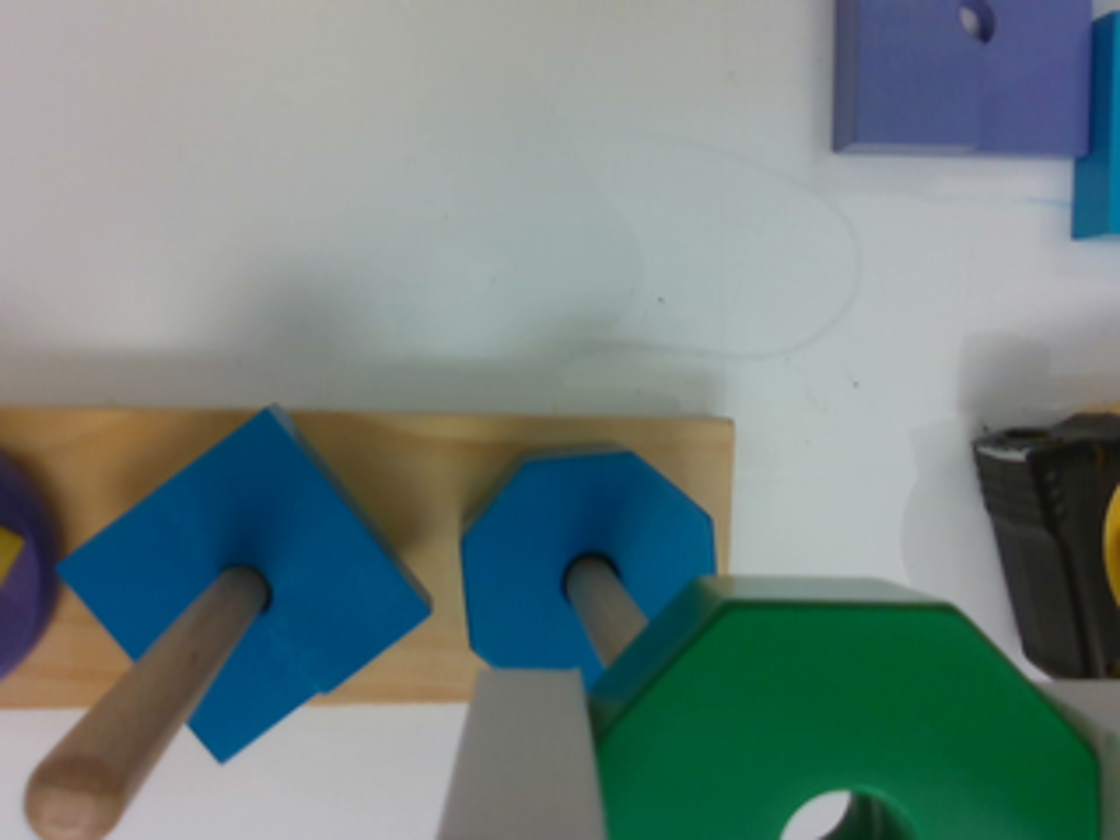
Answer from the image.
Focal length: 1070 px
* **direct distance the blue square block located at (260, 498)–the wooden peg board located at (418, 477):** 0.05 meters
